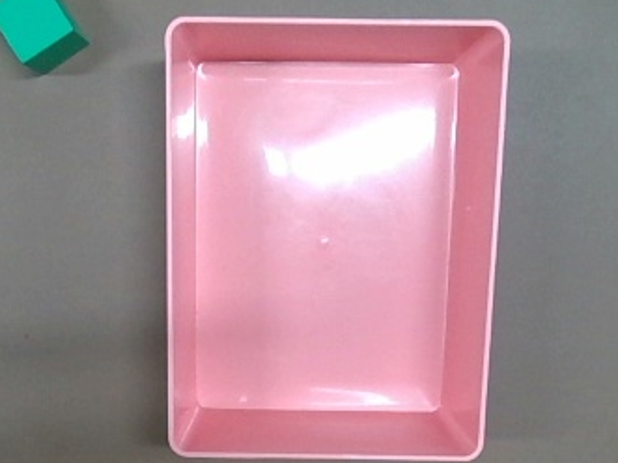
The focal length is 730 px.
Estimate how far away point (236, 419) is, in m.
0.626
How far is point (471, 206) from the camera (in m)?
0.569
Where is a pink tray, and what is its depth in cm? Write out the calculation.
Location: (329, 445)
Edges: (331, 457), (337, 20)
Size in the image = √((337 - 331)² + (457 - 20)²) = 437 px
Physical size ≈ 32.3 cm
Depth = focal length × physical size / size in the image = 730 × 32.3 / 437 = 54.0 cm
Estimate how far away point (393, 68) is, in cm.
59.4
